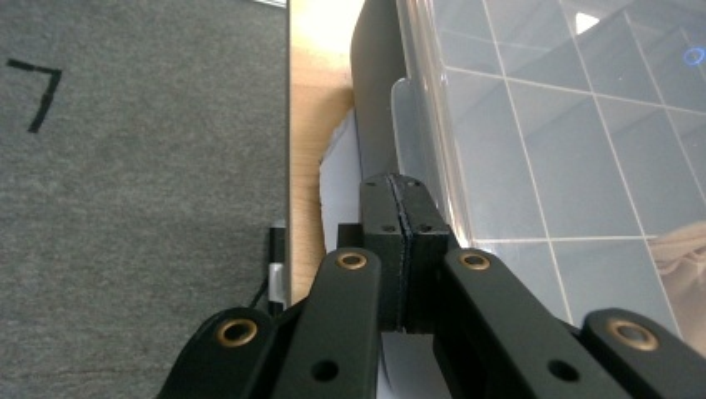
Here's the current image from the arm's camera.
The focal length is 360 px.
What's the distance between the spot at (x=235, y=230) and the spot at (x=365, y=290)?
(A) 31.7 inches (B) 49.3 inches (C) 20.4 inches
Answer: (A)
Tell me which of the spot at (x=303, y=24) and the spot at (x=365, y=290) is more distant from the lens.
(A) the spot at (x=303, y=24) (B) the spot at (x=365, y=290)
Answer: (A)
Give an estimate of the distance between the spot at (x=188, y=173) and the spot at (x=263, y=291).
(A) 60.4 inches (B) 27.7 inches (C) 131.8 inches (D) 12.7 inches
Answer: (D)
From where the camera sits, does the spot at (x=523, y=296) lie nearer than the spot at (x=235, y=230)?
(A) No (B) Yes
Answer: (B)
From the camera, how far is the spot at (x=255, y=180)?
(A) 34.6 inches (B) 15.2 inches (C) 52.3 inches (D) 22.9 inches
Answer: (A)
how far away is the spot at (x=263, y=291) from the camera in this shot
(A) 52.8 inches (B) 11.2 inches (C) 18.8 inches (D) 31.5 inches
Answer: (D)
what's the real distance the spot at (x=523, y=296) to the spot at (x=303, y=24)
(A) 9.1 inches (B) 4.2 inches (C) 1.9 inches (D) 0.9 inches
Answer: (A)
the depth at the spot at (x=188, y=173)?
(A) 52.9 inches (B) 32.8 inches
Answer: (B)
